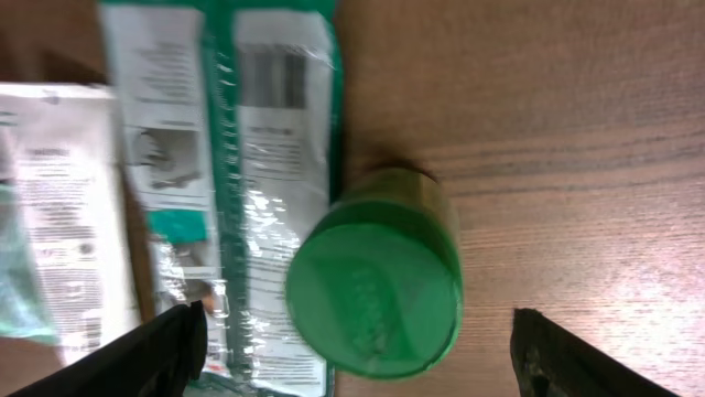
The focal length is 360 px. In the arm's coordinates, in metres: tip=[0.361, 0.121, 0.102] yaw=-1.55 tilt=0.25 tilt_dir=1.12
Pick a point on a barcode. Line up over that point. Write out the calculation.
Barcode: at (270, 64)
Spot straight below the gripper: (369, 272)
Error right in the picture ≈ -0.064 m
Error up in the picture ≈ 0.070 m
Picture right, in the arm's axes = (cos(yaw), sin(yaw)) = (cos(-1.55), sin(-1.55)) = (0.021, -1.000)
Picture up, in the arm's axes = (-sin(yaw), cos(yaw)) = (1.000, 0.021)
Move = error right · picture right + error up · picture up = -0.064 · (0.021, -1.000) + 0.070 · (1.000, 0.021) = (0.069, 0.065) m
Goal = tip + move = (0.361, 0.121) + (0.069, 0.065) = (0.430, 0.186) m
Distance to move = √(0.069² + 0.065²) = 0.095 m
Lined up to begin with (within 0.02 m)? 0.095 ≥ 0.02, so no
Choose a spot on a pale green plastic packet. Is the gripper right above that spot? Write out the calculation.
Pale green plastic packet: at (250, 97)
Spot straight below the gripper: (369, 272)
Error right in the picture ≈ -0.075 m
Error up in the picture ≈ 0.055 m
Picture right, in the arm's axes = (cos(yaw), sin(yaw)) = (cos(-1.55), sin(-1.55)) = (0.021, -1.000)
Picture up, in the arm's axes = (-sin(yaw), cos(yaw)) = (1.000, 0.021)
Move = error right · picture right + error up · picture up = -0.075 · (0.021, -1.000) + 0.055 · (1.000, 0.021) = (0.053, 0.076) m
Goal = tip + move = (0.361, 0.121) + (0.053, 0.076) = (0.414, 0.197) m
Distance to move = √(0.053² + 0.076²) = 0.093 m
Lined up (within 0.02 m)? 0.093 ≥ 0.02, so no
